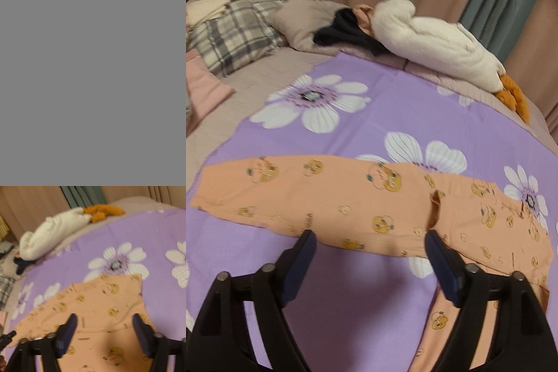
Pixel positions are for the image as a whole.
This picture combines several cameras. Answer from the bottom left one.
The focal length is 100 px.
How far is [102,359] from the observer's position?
17.0 centimetres

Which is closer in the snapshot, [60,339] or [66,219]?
[60,339]

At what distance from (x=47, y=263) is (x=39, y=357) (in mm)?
556

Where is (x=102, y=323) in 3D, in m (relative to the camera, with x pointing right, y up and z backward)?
(0.020, -0.107, -0.230)

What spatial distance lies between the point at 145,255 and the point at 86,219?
492 mm

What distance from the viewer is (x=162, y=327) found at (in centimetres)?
16.2

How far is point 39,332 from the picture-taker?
0.29m

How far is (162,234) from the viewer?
34.6cm

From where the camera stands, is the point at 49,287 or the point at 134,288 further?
the point at 49,287

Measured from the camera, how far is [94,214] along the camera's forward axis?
62.9 cm

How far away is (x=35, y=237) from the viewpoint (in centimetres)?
54.3

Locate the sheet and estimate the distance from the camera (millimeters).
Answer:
(181, 307), 164 millimeters

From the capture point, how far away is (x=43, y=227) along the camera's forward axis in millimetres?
549

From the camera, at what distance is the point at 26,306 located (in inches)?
17.62

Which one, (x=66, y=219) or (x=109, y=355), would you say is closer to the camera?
(x=109, y=355)

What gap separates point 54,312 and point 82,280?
15.3 centimetres

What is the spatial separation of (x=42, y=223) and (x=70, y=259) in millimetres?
1107

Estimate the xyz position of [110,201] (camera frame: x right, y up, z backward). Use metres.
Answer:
(0.164, 0.940, -0.957)
